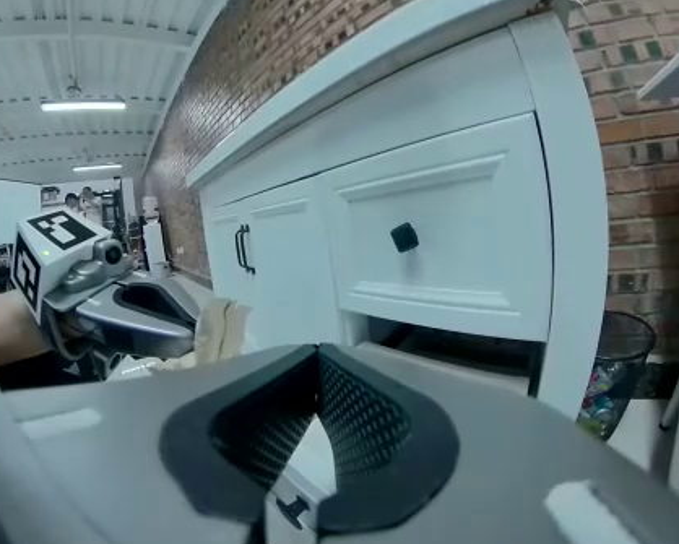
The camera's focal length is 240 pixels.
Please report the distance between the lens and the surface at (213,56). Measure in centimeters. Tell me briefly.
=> About 138.4cm from the camera.
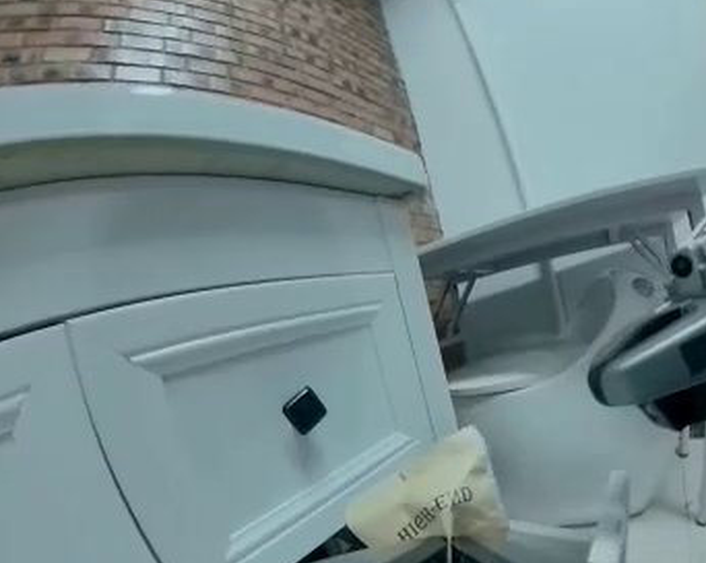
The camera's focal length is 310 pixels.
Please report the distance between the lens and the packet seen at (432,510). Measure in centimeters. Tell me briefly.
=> About 9.6cm from the camera.
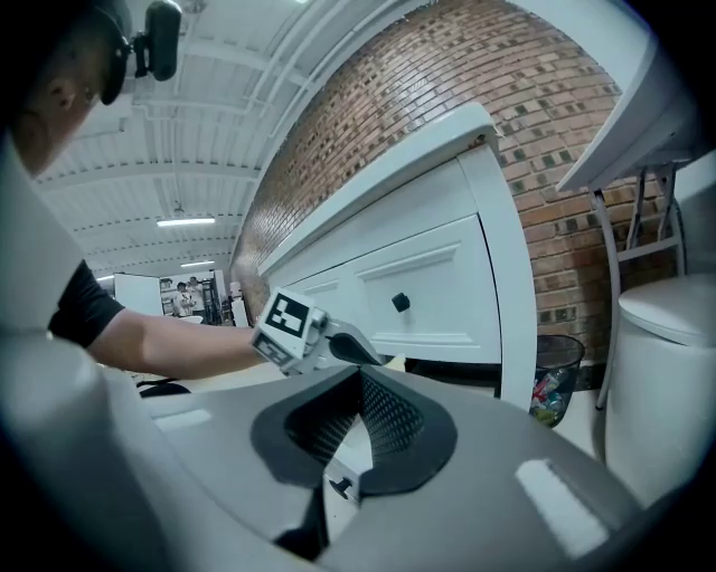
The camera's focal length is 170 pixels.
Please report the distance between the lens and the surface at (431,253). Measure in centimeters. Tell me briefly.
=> About 25.5cm from the camera.
